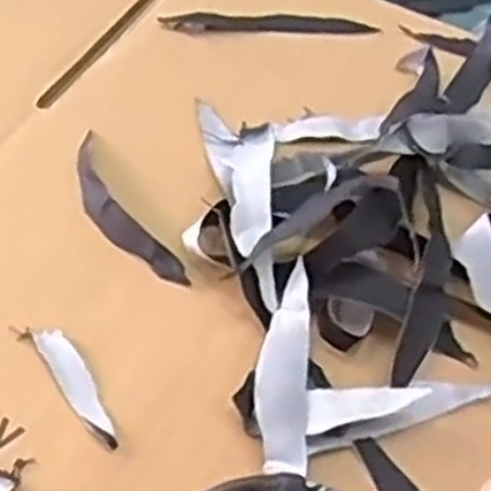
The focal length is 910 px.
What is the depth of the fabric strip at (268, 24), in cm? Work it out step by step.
Endpoints: (159, 22), (367, 24)
Physical span ≈ 9.8 cm
Span in the image = sqrt((367 - 159)^2 + (24 - 22)^2) = 208 px
Distance = focal length * physical span / span in the image = 910 * 9.8 / 208 = 42.9 cm
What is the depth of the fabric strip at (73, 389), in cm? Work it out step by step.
Endpoints: (46, 330), (114, 449)
Physical span ≈ 4.8 cm
Span in the image = sqrt((114 - 46)^2 + (449 - 330)^2) = 137 px
Distance = focal length * physical span / span in the image = 910 * 4.8 / 137 = 31.9 cm
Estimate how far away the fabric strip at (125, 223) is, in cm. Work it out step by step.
Endpoints: (84, 137), (186, 286)
Physical span ≈ 7.2 cm
Span in the image = sqrt((186 - 84)^2 + (286 - 137)^2) = 181 px
Distance = focal length * physical span / span in the image = 910 * 7.2 / 181 = 36.2 cm
